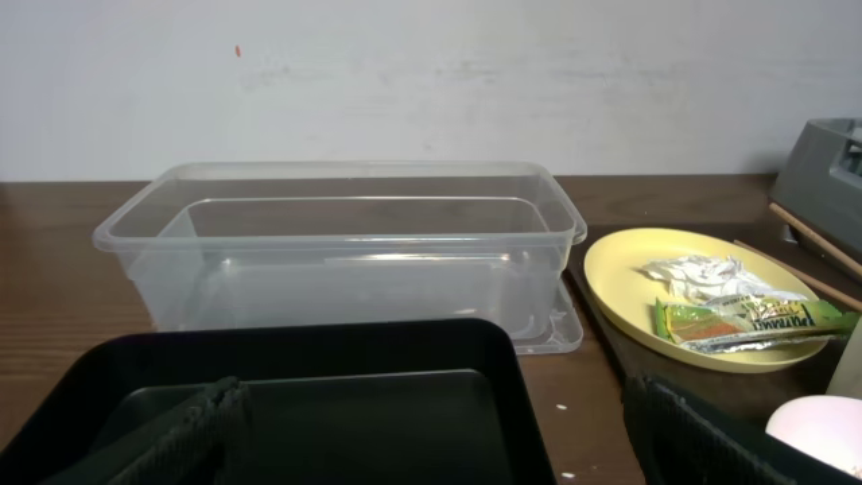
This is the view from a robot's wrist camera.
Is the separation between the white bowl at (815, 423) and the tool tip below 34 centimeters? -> Yes
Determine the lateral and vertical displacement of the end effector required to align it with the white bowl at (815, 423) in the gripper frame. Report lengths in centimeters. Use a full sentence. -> It's 20.8 centimeters right and 12.0 centimeters down in the gripper's frame.
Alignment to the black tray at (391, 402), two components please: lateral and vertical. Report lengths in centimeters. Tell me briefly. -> Move the gripper 2.9 centimeters left and 15.0 centimeters down.
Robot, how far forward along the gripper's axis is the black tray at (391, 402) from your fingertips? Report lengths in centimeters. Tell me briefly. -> Roughly 14.4 centimeters.
